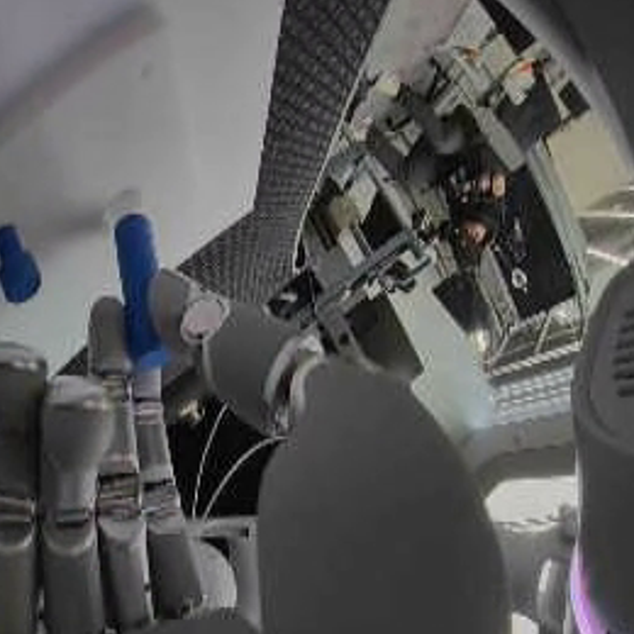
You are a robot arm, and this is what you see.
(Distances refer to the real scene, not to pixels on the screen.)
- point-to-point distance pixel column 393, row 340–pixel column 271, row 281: 94.3 cm.
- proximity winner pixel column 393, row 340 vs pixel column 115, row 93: Pixel column 115, row 93.
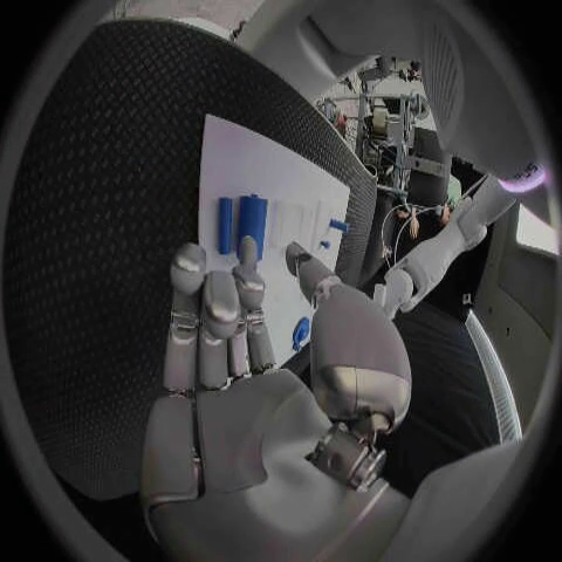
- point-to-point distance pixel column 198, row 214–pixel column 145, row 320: 11.2 cm.
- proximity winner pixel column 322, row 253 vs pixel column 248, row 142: Pixel column 248, row 142.
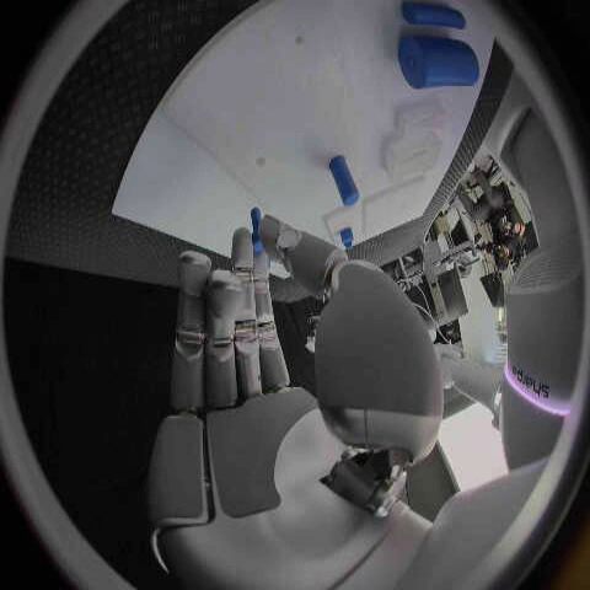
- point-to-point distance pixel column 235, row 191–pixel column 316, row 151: 8.8 cm.
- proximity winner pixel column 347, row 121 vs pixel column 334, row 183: Pixel column 347, row 121.
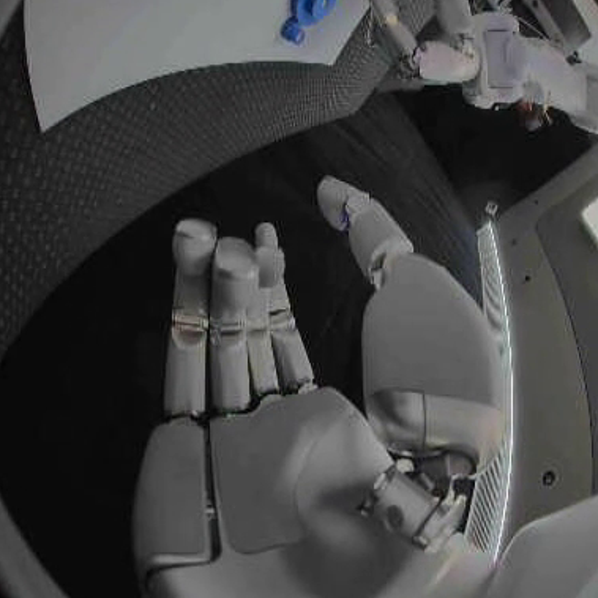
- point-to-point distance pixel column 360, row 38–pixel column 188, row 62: 31.5 cm.
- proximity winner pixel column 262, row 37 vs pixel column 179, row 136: Pixel column 262, row 37.
